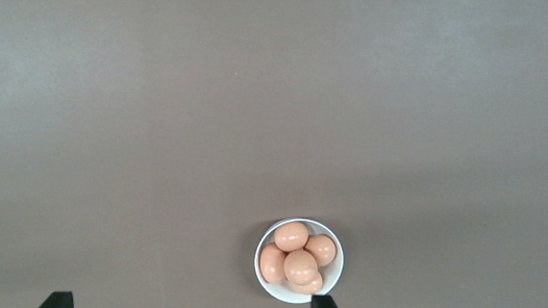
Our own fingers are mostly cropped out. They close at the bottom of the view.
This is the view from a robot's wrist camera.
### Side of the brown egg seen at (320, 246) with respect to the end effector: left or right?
right

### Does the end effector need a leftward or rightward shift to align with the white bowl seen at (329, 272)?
right

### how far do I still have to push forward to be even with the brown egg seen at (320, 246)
~0.355 m

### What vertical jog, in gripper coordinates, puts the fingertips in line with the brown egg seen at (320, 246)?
down 0.100 m

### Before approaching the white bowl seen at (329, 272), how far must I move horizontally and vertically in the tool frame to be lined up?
right 0.160 m and down 0.141 m

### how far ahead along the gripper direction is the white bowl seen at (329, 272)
~0.367 m

